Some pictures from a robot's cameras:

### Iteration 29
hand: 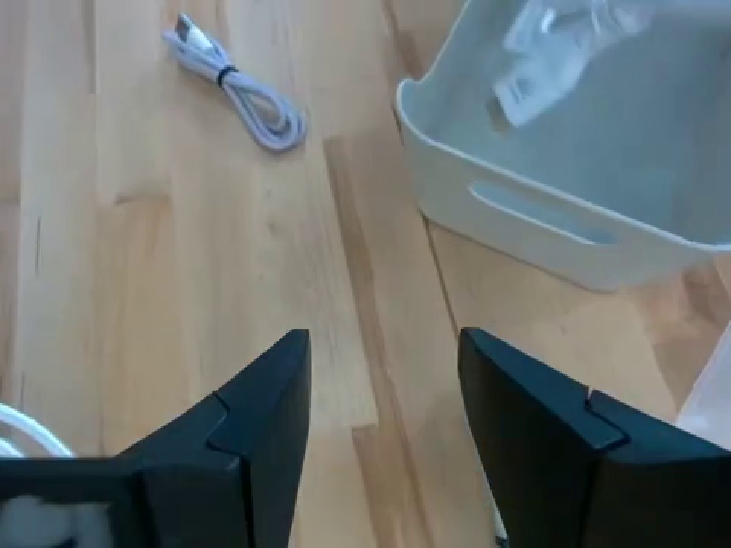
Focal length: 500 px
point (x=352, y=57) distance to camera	29.6 centimeters
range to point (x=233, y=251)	25.9 centimeters
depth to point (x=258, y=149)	27.8 centimeters

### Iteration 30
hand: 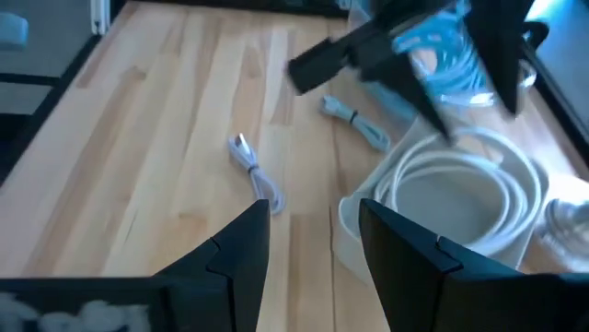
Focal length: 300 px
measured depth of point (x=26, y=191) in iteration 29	27.9 centimeters
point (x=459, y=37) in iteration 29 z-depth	23.9 centimeters
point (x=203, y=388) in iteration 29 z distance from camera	23.8 centimeters
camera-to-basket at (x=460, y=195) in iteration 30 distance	36.1 centimeters
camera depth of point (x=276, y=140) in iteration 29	27.2 centimeters
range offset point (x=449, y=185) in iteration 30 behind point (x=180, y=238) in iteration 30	5.7 centimeters
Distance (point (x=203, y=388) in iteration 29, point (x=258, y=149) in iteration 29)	13.3 centimeters
